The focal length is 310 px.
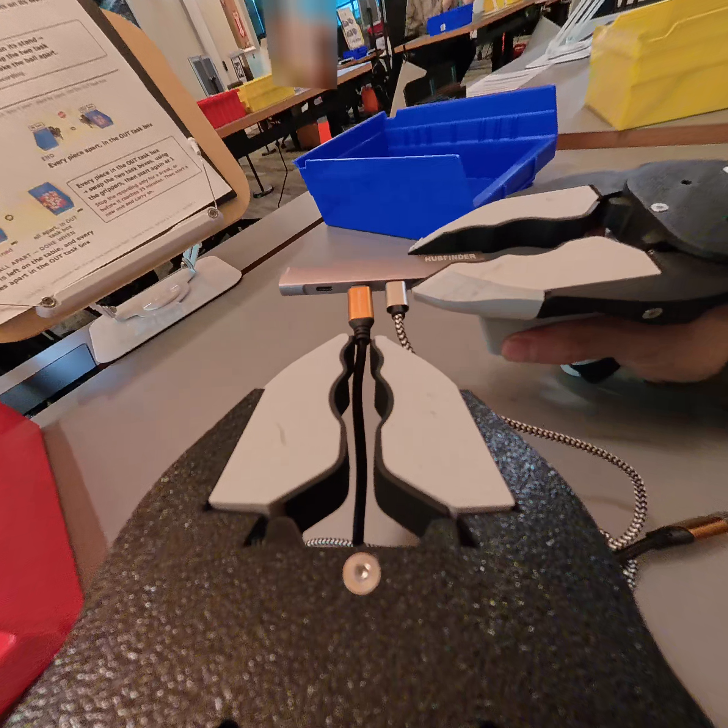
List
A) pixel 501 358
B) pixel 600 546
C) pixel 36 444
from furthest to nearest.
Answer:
pixel 36 444 → pixel 501 358 → pixel 600 546

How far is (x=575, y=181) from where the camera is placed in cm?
15.7

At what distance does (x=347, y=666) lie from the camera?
0.040 meters

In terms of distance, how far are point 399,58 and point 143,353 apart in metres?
3.807

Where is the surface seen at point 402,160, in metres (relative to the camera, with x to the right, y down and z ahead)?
(0.041, -0.219, 0.329)

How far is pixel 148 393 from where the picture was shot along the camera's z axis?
338 mm

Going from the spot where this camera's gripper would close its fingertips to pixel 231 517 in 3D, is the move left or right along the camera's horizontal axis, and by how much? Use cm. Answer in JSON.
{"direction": "left", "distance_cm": 2.6}

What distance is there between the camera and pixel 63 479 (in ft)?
0.927

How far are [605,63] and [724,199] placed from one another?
21.37 inches

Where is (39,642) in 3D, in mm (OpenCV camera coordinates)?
(-170, 146, 160)

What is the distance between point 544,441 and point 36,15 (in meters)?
0.600

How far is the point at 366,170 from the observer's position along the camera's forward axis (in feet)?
1.225

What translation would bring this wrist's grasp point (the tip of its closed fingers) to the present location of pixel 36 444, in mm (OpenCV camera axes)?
(-328, 92, 164)

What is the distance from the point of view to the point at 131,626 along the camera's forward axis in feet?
0.148

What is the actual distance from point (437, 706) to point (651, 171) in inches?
8.24

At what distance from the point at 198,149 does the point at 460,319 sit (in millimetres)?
368

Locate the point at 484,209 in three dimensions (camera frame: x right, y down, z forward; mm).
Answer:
(63, -80, 159)

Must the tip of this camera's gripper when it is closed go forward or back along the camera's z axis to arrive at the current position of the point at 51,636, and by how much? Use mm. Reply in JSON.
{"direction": "forward", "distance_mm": 21}

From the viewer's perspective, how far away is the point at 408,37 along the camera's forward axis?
2826 mm

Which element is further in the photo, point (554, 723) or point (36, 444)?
point (36, 444)

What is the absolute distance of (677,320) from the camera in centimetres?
11.5

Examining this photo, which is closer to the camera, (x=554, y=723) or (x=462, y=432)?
(x=554, y=723)

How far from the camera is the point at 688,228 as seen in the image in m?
0.118

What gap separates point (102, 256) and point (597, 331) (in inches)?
17.10

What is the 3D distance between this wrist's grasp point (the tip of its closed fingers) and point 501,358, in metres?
0.152

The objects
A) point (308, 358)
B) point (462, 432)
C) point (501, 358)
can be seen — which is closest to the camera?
point (462, 432)

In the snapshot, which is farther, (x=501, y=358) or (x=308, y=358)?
(x=501, y=358)
